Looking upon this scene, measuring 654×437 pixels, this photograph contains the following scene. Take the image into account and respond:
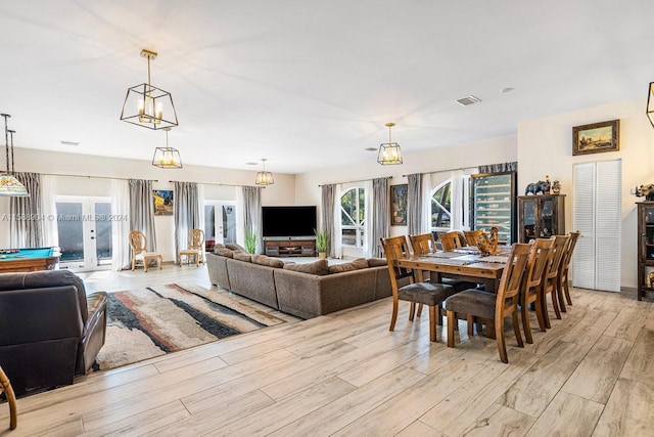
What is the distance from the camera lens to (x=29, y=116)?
4.83 meters

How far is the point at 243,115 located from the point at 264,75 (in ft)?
4.87

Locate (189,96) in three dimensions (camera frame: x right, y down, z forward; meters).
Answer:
(-1.74, -1.54, 4.19)

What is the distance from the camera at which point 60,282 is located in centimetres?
232

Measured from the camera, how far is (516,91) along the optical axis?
4.19 metres

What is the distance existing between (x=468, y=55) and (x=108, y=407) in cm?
412

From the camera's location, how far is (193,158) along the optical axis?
8.39 metres

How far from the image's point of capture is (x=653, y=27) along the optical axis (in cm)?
279

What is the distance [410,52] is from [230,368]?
3254mm

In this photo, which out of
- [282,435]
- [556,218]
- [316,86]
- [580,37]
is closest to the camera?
[282,435]

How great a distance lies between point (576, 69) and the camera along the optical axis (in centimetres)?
358

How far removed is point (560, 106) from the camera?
190 inches

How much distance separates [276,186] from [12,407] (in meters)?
9.59

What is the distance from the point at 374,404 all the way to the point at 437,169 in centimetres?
630

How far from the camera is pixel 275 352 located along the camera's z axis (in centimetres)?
300

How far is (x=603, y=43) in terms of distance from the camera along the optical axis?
305 centimetres

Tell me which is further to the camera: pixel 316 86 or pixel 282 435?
pixel 316 86

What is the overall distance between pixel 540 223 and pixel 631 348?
248 centimetres

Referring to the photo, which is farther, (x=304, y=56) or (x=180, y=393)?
(x=304, y=56)

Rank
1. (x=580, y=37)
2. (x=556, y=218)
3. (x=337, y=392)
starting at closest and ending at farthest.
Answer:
(x=337, y=392) < (x=580, y=37) < (x=556, y=218)

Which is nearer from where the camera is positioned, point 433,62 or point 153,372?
point 153,372

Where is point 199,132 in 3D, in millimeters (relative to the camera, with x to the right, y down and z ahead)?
(-2282, -1540, 5934)

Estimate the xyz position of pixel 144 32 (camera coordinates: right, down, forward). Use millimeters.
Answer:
(-1504, -1534, 2729)
